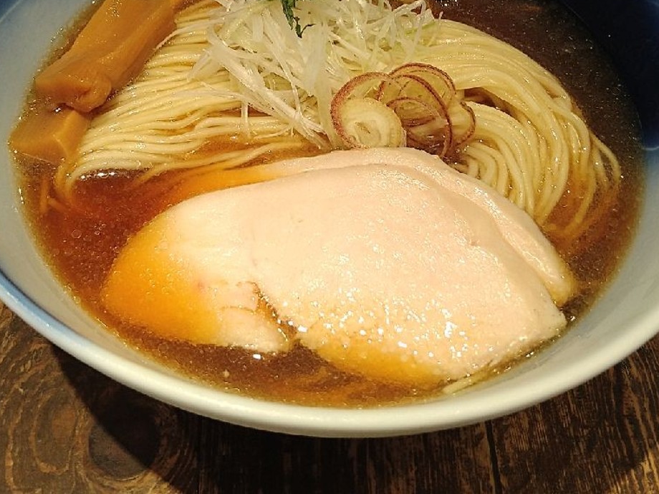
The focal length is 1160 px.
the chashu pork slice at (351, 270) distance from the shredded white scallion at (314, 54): 2.9 in
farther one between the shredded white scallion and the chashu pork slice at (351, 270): the shredded white scallion
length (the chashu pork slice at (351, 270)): 4.6 in
